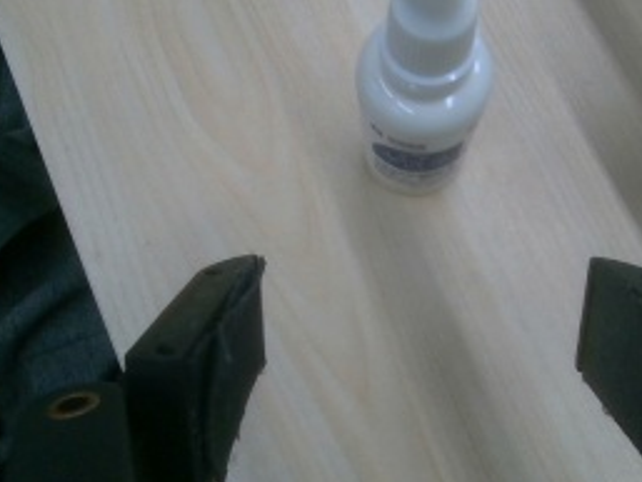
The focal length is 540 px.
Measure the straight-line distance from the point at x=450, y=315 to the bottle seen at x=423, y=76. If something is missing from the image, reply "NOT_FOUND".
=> 7.5 centimeters
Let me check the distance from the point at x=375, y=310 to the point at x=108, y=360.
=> 14.4 centimeters
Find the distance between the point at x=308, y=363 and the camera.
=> 15.8 centimeters
